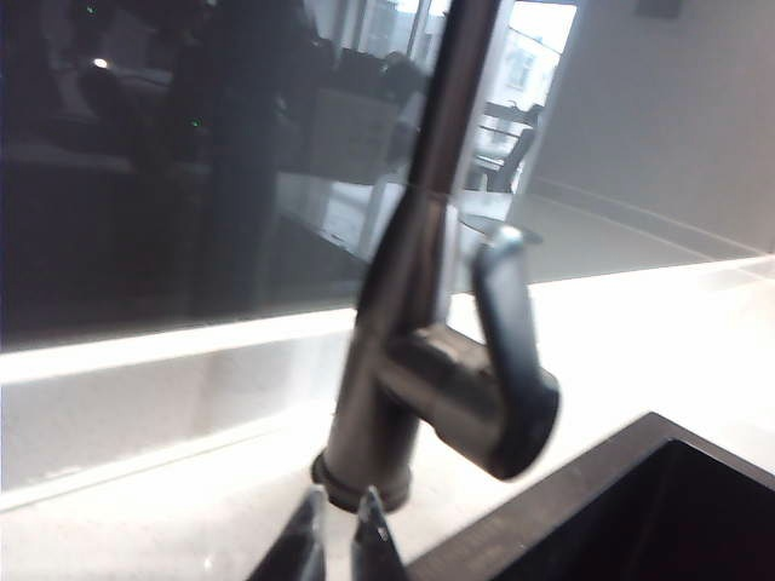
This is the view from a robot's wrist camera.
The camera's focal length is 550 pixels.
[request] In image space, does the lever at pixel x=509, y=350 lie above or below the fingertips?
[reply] In the shot, the lever at pixel x=509, y=350 is above the fingertips.
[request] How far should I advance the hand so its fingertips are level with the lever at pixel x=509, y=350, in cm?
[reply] 7 cm from the fingertips.
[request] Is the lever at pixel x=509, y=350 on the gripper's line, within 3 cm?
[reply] No.
